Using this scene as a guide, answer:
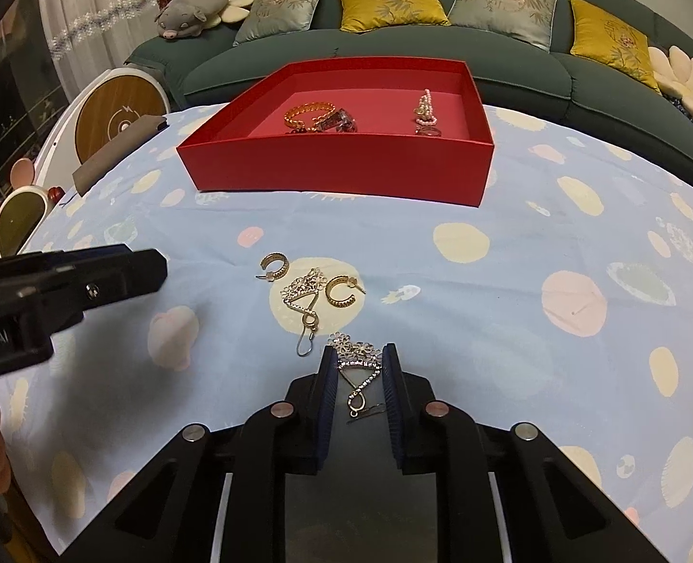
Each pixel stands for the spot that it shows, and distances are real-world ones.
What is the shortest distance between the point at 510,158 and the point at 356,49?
29.80 inches

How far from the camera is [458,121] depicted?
25.6 cm

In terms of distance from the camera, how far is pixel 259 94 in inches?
11.16

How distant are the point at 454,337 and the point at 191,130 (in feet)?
1.428

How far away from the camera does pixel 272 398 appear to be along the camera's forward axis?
128 mm

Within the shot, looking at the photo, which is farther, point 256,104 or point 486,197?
point 256,104

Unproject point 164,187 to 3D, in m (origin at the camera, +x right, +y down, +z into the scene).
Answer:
(-0.196, -0.099, 0.261)

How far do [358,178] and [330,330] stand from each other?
0.340 feet

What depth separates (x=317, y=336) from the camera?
0.472 ft

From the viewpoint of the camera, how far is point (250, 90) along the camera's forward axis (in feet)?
0.876

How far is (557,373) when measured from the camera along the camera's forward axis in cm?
11.2

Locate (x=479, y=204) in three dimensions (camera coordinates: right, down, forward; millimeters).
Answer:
(88, -51, 178)

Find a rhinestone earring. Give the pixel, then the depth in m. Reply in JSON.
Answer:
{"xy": [358, 357], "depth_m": 0.135}

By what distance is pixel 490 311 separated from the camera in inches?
5.41

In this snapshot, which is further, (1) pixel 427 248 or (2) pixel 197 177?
(2) pixel 197 177

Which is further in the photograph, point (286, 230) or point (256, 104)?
point (256, 104)

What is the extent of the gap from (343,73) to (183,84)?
1.051 metres

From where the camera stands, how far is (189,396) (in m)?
0.131
